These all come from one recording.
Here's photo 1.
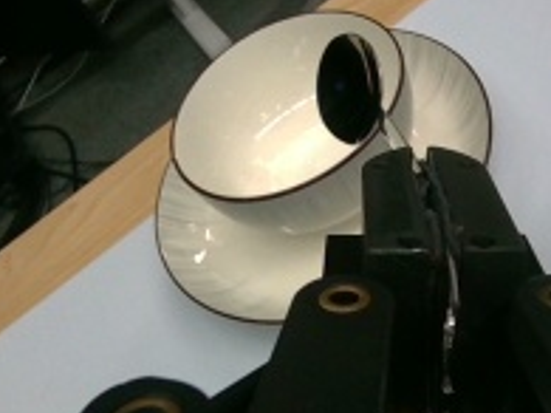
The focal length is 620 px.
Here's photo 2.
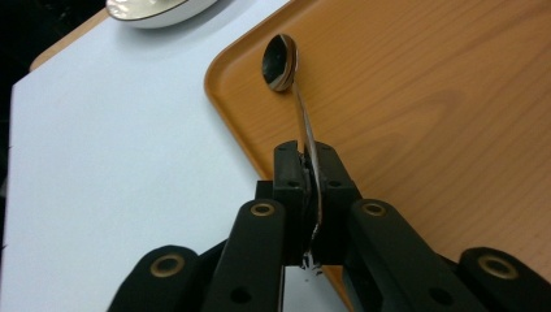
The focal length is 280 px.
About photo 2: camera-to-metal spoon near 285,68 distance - 18.8 centimeters
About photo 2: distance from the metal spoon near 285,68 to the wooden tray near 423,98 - 8.6 centimeters
